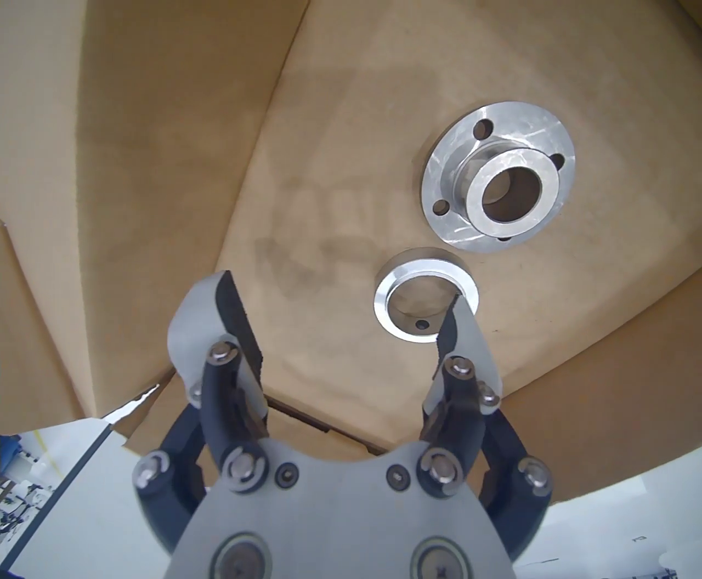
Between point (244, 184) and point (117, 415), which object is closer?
point (244, 184)

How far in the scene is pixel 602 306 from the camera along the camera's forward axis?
124 millimetres

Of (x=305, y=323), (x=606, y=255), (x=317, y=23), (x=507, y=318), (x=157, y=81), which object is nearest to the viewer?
(x=157, y=81)

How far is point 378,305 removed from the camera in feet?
0.430

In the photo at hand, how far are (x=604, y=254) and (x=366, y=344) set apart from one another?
4.96 inches

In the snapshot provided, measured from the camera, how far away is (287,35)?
0.085m

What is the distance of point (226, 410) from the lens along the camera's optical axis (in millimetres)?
71

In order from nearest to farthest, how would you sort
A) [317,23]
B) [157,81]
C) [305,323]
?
[157,81]
[317,23]
[305,323]

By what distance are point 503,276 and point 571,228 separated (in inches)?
1.31

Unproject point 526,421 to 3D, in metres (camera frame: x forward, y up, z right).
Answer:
(0.154, -0.078, 0.112)

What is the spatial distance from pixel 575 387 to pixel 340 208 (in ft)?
0.522

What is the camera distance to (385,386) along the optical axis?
0.600 ft

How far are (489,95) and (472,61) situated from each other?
0.012 metres

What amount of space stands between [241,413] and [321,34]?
127mm

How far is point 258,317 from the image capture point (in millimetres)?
167

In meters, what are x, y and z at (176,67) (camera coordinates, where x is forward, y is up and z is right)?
(0.067, 0.062, -0.045)

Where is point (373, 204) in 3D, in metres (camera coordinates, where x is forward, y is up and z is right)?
(0.117, 0.040, 0.014)

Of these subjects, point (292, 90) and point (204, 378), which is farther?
point (292, 90)

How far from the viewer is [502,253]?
0.119 m

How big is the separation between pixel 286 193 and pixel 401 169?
0.053 m

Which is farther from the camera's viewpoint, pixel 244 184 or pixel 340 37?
pixel 244 184

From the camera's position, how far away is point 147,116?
0.070 meters

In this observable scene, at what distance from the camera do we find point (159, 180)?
0.086 m
